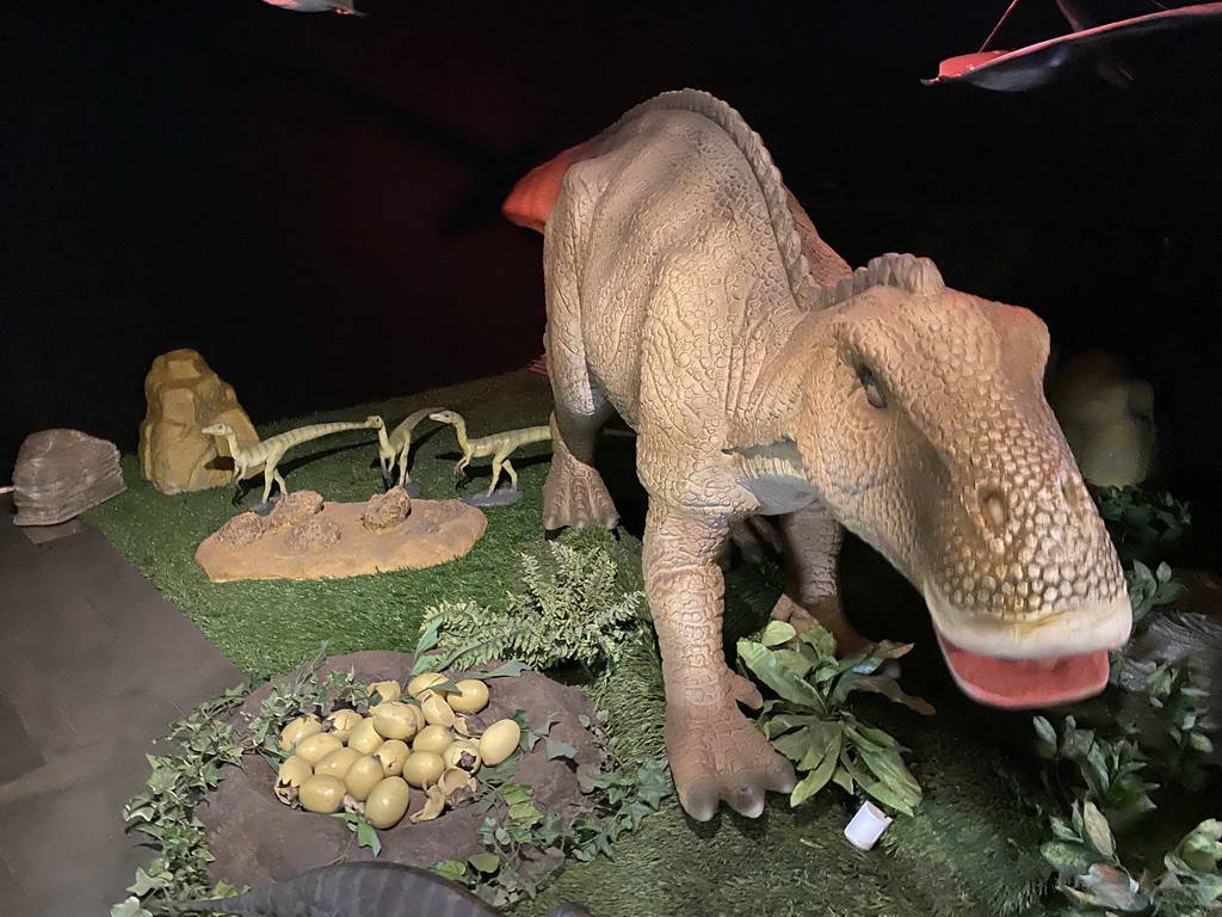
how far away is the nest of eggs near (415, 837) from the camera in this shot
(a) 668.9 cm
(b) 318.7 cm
(b) 318.7 cm
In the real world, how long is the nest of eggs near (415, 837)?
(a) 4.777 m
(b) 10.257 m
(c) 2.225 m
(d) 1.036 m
(d) 1.036 m
